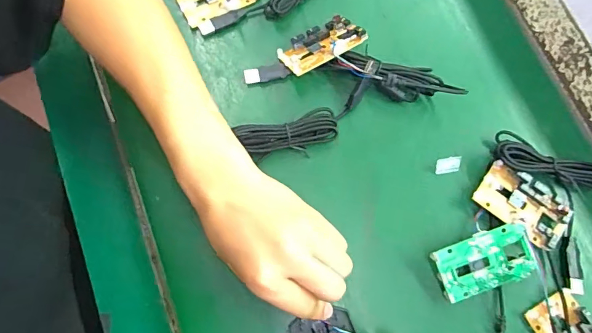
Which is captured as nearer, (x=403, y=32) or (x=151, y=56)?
(x=151, y=56)

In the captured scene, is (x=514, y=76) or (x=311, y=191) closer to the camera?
(x=311, y=191)

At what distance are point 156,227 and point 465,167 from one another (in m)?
0.284

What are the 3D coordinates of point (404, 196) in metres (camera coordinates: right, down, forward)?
(0.097, 0.027, 0.368)

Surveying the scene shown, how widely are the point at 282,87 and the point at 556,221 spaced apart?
0.272 meters

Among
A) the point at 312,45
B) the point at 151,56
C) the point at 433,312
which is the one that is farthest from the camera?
the point at 312,45

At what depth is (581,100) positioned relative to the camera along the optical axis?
39.8 centimetres

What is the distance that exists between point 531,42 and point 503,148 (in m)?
0.137

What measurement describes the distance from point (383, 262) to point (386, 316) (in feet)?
0.144

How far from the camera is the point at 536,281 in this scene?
34.5cm

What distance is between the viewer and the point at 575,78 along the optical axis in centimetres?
40.4

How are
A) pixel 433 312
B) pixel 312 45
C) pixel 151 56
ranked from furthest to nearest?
pixel 312 45
pixel 433 312
pixel 151 56

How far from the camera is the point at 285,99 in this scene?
0.391 m

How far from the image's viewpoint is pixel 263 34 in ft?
1.317

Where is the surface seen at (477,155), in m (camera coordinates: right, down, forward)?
(0.169, -0.010, 0.381)

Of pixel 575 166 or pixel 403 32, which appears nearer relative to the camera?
pixel 575 166

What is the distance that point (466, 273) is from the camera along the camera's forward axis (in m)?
0.337

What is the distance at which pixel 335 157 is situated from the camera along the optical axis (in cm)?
37.5

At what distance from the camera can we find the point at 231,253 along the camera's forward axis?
0.287 metres

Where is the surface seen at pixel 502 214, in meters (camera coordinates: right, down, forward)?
(0.179, 0.042, 0.355)

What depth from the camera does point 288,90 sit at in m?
0.390

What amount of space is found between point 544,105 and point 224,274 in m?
0.339

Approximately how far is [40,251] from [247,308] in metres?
0.165
